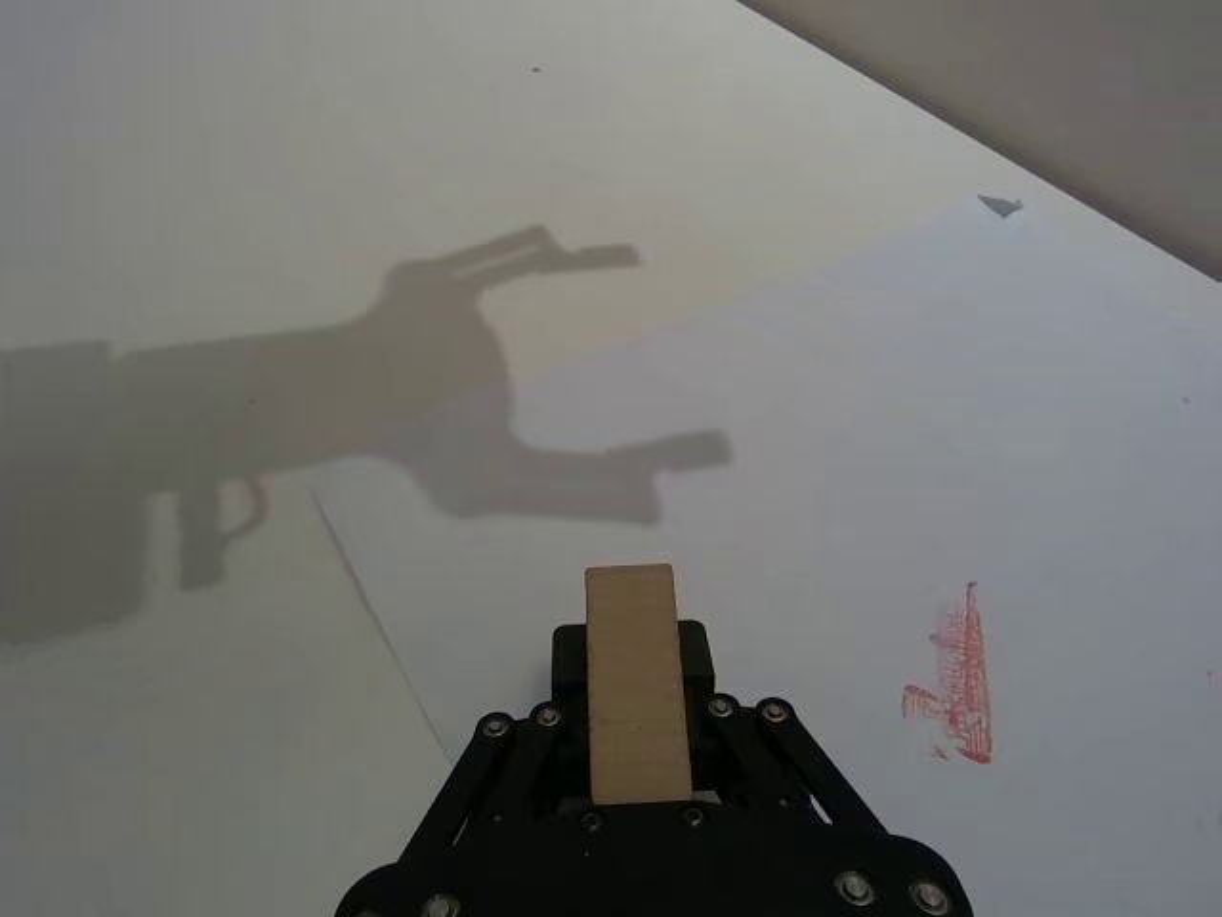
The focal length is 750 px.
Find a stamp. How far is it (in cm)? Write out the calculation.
Location: (638, 679)
Edge pixels: (589, 685), (682, 682)
Span in pixels = √((682 − 589)² + (685 − 682)²) = 93 px
Physical span ≈ 1.7 cm
Depth = focal length × physical span ÷ span in pixels = 750 × 1.7 ÷ 93 = 13.7 cm
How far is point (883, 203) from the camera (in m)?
0.268
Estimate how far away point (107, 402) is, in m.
0.210
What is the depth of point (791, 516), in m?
0.199
